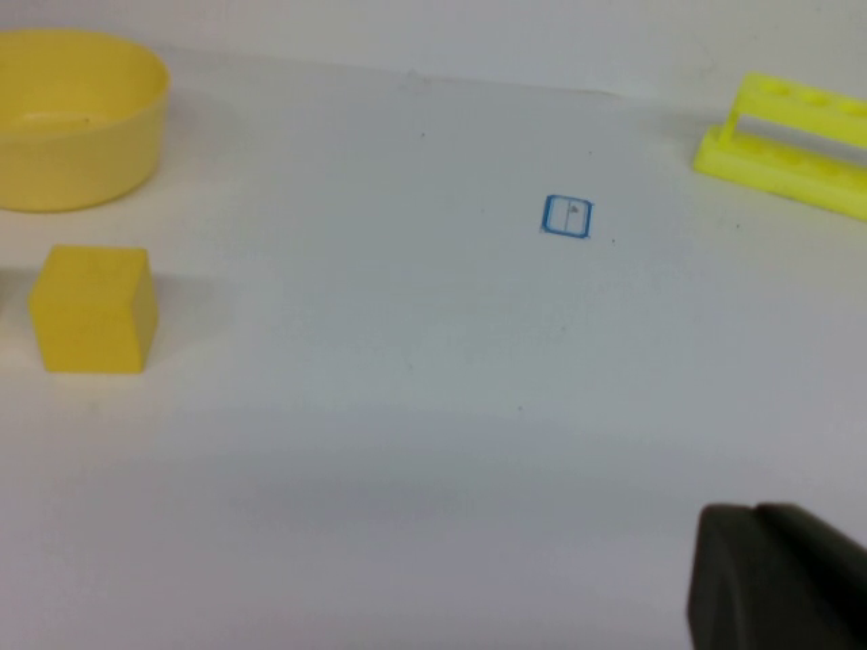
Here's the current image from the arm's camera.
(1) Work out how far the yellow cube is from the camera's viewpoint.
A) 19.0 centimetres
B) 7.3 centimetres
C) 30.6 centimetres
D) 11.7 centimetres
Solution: C
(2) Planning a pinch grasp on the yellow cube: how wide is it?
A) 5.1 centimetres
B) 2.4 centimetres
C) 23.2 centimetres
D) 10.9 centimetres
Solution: A
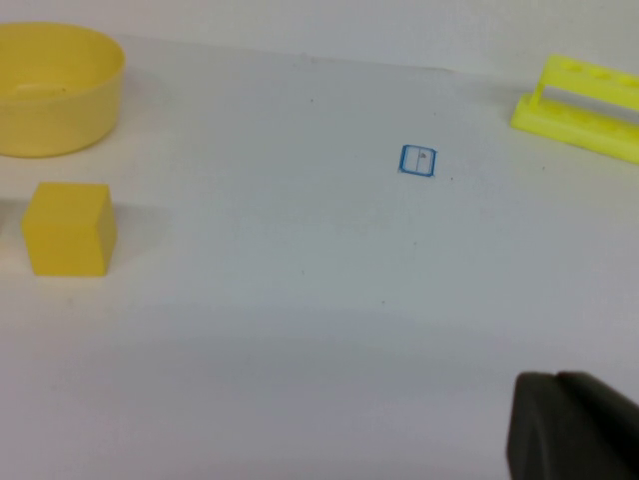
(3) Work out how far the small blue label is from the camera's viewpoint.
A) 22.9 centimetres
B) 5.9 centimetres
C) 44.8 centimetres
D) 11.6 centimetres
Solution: C
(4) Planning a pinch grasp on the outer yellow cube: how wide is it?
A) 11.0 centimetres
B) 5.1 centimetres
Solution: B
